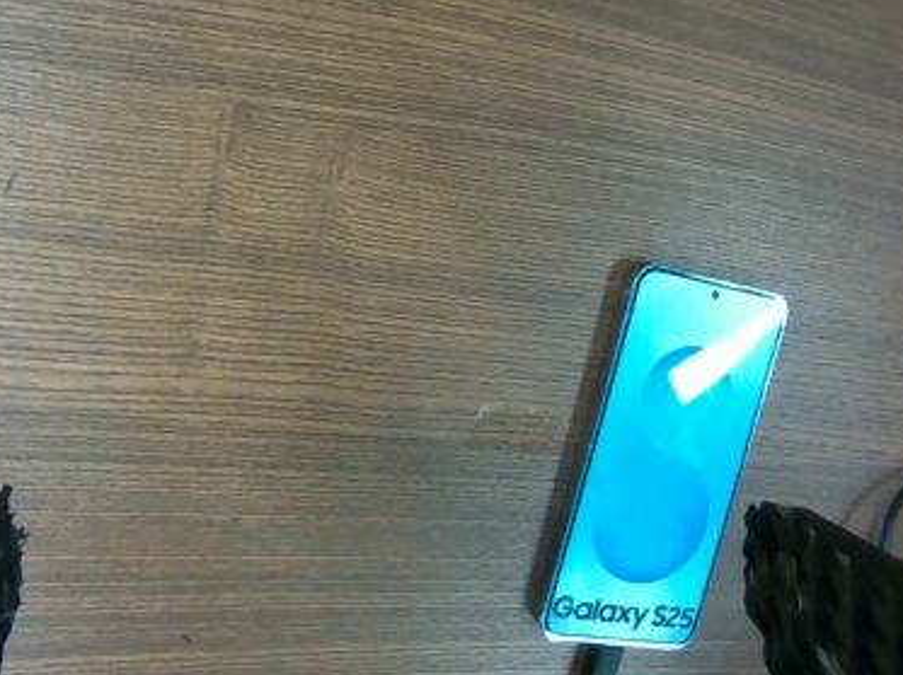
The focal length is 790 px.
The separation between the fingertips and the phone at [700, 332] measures 23 centimetres.
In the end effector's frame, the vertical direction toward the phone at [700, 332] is down.
